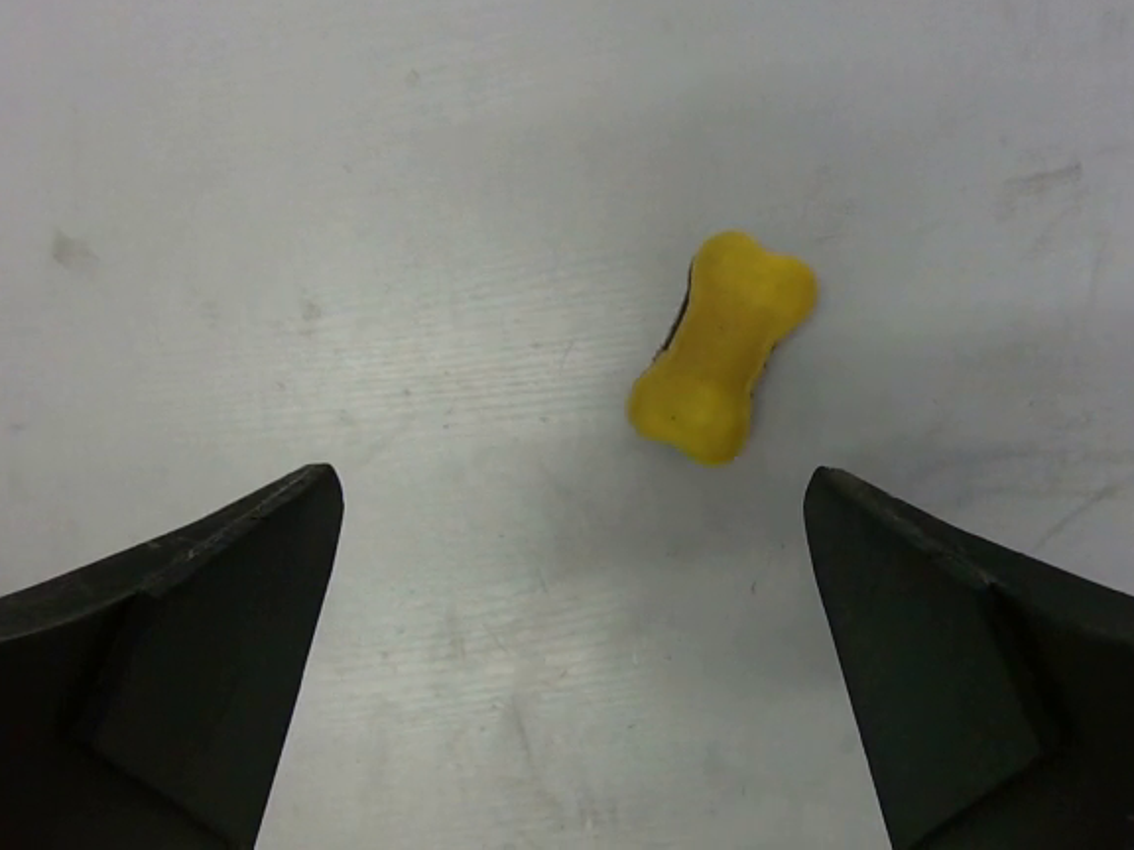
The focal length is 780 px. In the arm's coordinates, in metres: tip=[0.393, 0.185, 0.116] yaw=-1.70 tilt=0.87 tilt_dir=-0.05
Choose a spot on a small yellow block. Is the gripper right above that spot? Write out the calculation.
Small yellow block: pixel (749, 294)
Going straight down, the gripper lands at: (596, 429)
Offset right in the image ≈ 0.049 m
Offset up in the image ≈ 0.045 m
Image right, in the arm's axes = (cos(yaw), sin(yaw)) = (cos(-1.70), sin(-1.70)) = (-0.129, -0.992)
Image up, in the arm's axes = (-sin(yaw), cos(yaw)) = (0.992, -0.129)
Move = offset right * image right + offset up * image up = 0.049 * (-0.129, -0.992) + 0.045 * (0.992, -0.129) = (0.038, -0.054) m
Goal = tip + move = (0.393, 0.185) + (0.038, -0.054) = (0.431, 0.131) m
Length of the move = sqrt(0.038^2 + (-0.054)^2) = 0.066 m
Lined up (within 0.02 m)? 0.066 >= 0.02, so no
